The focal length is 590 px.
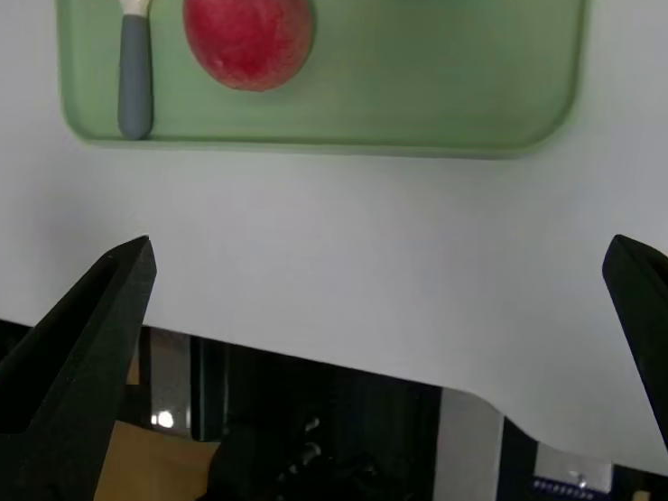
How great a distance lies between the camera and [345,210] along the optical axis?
375 mm

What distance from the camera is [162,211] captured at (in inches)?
17.42

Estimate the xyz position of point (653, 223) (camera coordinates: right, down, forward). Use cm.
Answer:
(16.2, -1.4, 29.9)

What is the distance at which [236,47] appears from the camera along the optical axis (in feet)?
1.050

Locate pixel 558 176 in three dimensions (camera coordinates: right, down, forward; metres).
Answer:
(0.120, -0.039, 0.316)

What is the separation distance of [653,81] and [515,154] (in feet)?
0.236

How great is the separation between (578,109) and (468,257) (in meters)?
0.098

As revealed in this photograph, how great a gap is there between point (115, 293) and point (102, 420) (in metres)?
0.021

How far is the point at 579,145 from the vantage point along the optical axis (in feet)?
1.017

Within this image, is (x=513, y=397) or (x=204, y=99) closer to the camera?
(x=513, y=397)

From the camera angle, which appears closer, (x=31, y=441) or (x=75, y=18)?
(x=31, y=441)

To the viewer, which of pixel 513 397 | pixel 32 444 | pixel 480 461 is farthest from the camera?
pixel 480 461

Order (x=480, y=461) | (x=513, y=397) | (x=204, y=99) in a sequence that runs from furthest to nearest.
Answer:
(x=480, y=461) → (x=204, y=99) → (x=513, y=397)

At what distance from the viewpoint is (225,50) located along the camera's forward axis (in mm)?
321

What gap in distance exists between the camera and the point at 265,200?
400mm

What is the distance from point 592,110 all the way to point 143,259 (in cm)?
26.7

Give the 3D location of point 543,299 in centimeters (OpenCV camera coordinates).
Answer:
(11.7, 2.7, 32.7)

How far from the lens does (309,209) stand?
0.386 m

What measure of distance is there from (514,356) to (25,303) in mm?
434

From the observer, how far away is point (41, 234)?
508mm

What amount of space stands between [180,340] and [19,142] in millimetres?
228

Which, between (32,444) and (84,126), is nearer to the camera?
(32,444)

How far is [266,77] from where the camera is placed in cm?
34.1
